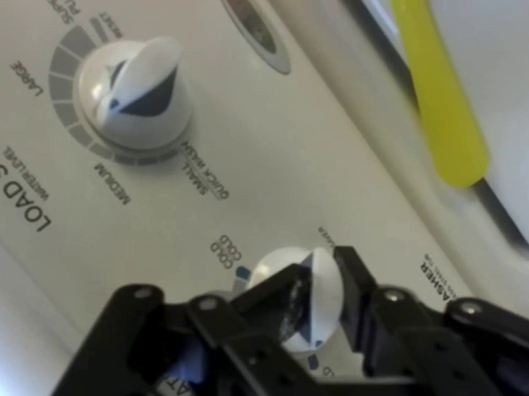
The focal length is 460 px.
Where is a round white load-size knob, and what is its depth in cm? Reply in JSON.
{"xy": [130, 88], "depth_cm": 13.9}
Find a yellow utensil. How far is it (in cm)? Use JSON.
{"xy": [459, 151], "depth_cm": 21.7}
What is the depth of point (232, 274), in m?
0.169
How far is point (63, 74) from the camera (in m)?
0.155
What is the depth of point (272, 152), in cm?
18.3
